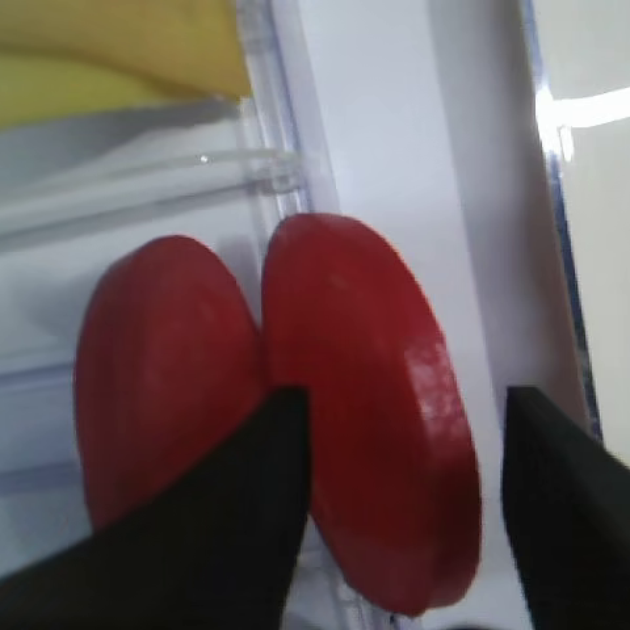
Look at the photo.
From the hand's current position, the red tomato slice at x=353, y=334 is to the left.
